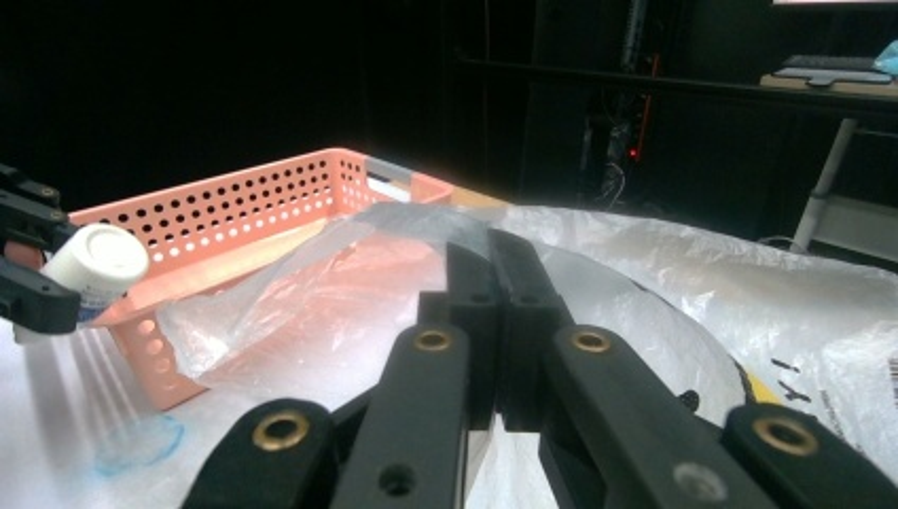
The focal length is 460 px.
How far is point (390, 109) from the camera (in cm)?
145.9
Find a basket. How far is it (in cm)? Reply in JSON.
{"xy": [219, 225], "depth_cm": 48.2}
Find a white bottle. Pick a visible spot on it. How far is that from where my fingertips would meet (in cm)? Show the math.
Where the fingertips would meet: pixel (484, 289), depth ≈ 11.2 cm
White bottle: pixel (98, 266), depth ≈ 19.3 cm
Forward = object depth − fingertip depth = 19.3 − 11.2 = 8.1 cm
Right of the fingertips ≈ -15.7 cm
Down from the fingertips ≈ -0.4 cm
Straight-line distance = √(forward² + right² + down²) = √(8.1² + (-15.7)² + (-0.4)²) = 17.7 cm
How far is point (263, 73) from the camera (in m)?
1.12
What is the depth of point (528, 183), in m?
1.54
